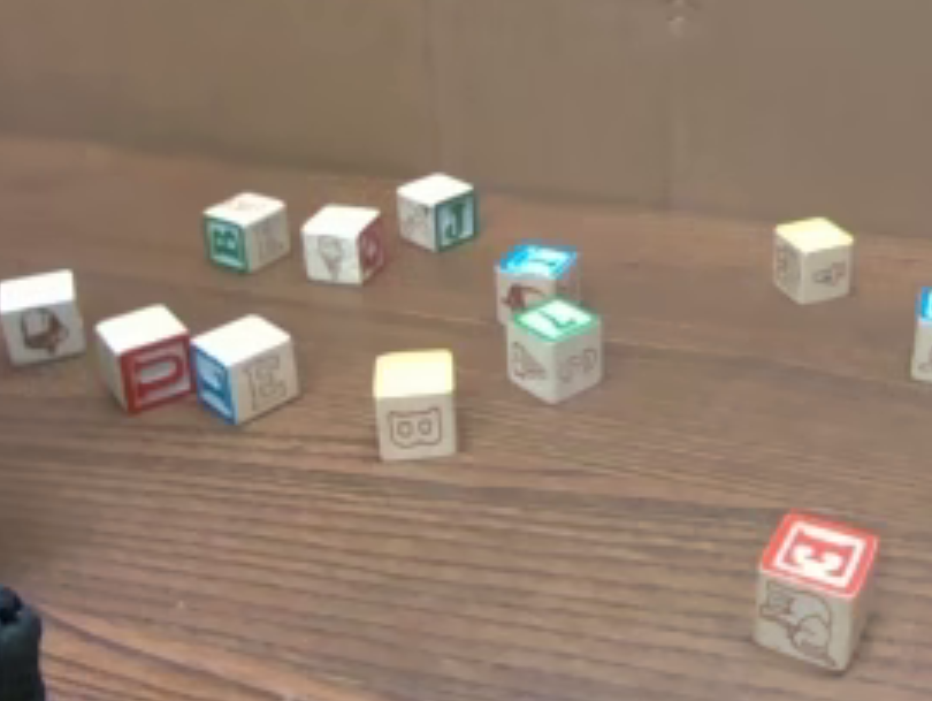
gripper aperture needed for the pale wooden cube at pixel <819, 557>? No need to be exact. 3 cm
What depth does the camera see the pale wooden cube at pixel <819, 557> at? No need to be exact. 34 cm
